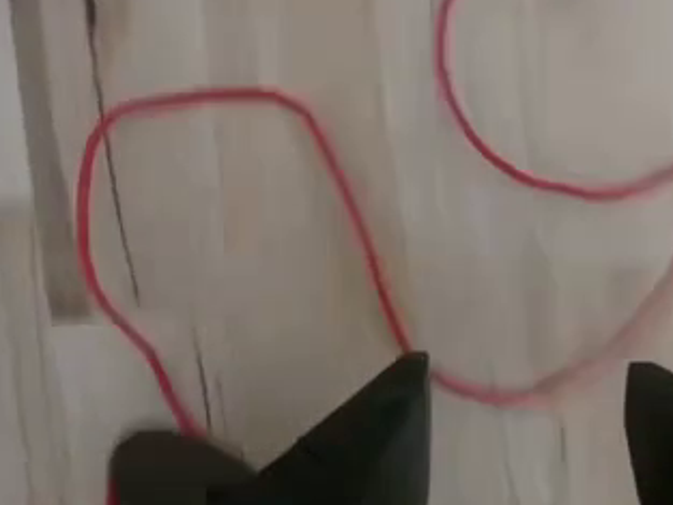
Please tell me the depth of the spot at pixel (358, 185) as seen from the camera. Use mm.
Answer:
187
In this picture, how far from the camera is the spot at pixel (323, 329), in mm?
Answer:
189
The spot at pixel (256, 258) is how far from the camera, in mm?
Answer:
188
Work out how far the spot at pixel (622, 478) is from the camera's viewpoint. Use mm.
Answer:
192
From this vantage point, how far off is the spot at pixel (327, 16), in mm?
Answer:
184
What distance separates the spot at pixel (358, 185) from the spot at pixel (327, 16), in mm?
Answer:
44
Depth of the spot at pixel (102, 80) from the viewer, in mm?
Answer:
185
